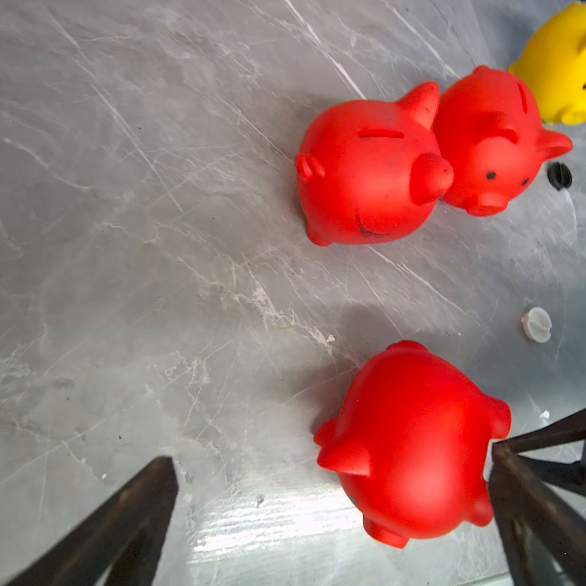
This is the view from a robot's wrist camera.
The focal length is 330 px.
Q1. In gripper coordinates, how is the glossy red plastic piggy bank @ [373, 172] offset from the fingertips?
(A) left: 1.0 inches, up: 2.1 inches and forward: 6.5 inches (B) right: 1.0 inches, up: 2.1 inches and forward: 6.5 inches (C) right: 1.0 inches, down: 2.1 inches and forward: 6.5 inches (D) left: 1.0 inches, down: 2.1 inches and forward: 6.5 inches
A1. (B)

